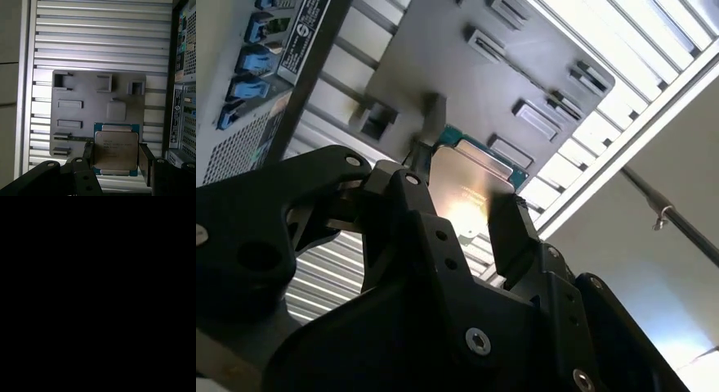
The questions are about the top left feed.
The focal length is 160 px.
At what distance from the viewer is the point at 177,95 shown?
348 mm

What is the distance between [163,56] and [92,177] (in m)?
0.347

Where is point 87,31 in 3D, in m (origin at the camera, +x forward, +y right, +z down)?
(0.380, -0.023, -0.156)

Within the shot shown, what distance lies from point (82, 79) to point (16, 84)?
1.039 m

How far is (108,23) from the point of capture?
376 mm

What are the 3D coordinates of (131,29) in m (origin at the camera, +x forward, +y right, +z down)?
(0.371, 0.078, -0.157)

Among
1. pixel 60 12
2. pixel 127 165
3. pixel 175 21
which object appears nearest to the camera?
pixel 127 165

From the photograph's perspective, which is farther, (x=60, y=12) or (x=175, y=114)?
(x=60, y=12)

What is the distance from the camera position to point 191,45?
11.02 inches

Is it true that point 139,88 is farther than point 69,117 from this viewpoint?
No

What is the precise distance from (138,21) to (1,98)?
122.2 centimetres

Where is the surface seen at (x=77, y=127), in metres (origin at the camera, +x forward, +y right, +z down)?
(0.374, -0.046, 0.068)

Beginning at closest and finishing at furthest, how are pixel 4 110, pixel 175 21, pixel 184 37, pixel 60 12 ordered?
pixel 184 37
pixel 175 21
pixel 60 12
pixel 4 110

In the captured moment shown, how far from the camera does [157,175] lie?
0.294 feet

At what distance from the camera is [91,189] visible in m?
0.080

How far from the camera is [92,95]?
0.376 metres

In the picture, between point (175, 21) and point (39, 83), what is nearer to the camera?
point (175, 21)

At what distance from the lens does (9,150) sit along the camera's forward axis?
1.262m

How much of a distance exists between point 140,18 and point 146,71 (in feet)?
0.397

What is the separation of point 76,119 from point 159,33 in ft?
0.907

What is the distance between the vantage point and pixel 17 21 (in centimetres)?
122.9

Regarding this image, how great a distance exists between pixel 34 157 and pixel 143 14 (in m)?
0.430

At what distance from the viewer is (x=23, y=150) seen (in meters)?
0.405
